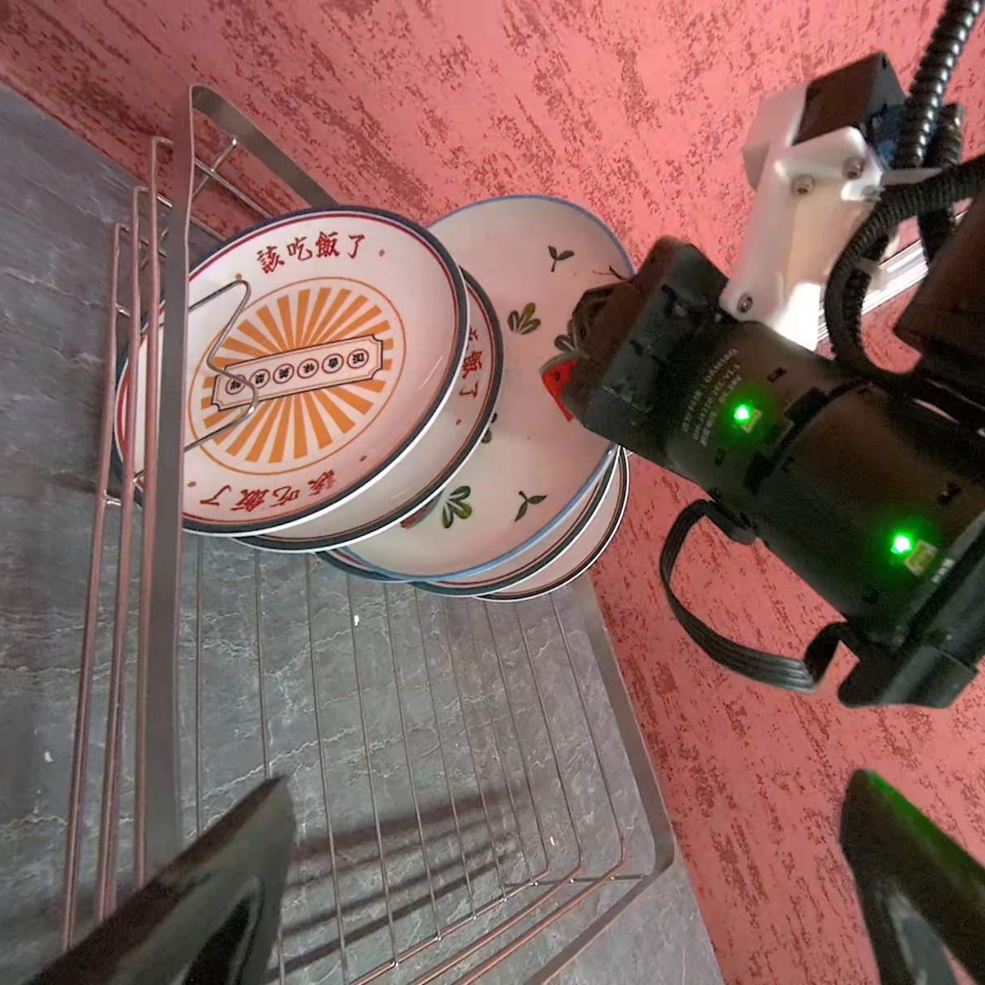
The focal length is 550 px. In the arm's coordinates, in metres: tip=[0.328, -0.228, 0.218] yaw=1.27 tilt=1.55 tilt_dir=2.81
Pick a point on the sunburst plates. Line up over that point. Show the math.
Sunburst plates: pixel (308, 374)
Where the gripper would land: below the image
Offset right in the image ~ -0.074 m
Offset up in the image ~ 0.205 m
Image right, in the arm's axes = (cos(yaw), sin(yaw)) = (cos(1.27), sin(1.27)) = (0.296, 0.955)
Image up, in the arm's axes = (-sin(yaw), cos(yaw)) = (-0.955, 0.296)
Move = offset right * image right + offset up * image up = -0.074 * (0.296, 0.955) + 0.205 * (-0.955, 0.296) = (-0.218, -0.010) m
Target = tip + move = (0.328, -0.228) + (-0.218, -0.010) = (0.110, -0.238) m
Length of the move = sqrt((-0.218)**2 + (-0.010)**2) = 0.218 m
Lined up before moving (within 0.02 m)? 0.218 >= 0.02, so no
